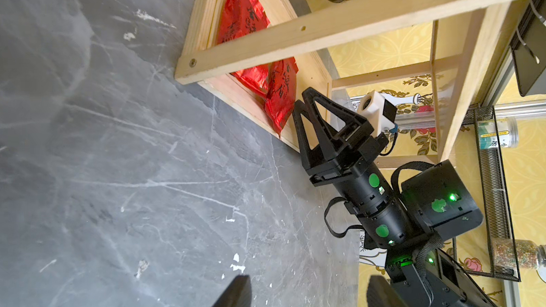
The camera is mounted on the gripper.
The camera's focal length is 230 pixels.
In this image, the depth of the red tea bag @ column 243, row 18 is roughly 19.2 cm.
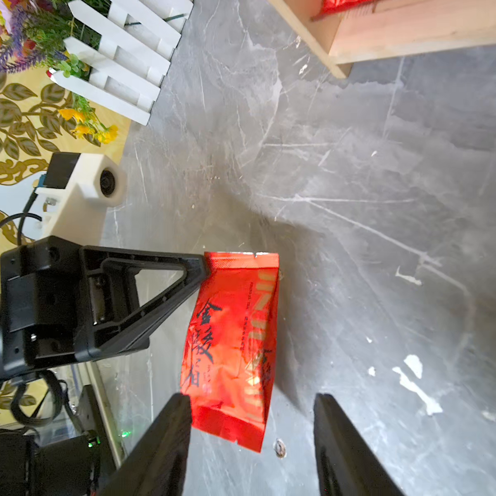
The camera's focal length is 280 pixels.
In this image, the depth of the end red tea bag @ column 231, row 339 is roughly 16.0 cm.
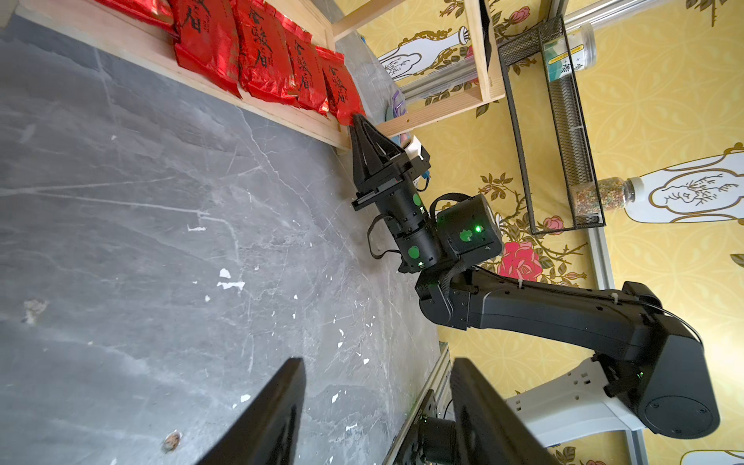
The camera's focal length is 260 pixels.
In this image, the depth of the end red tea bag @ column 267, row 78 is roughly 22.6 cm.
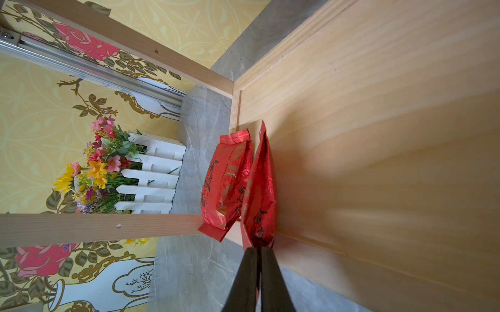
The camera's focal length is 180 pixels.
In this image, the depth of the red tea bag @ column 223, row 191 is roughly 15.9 cm.
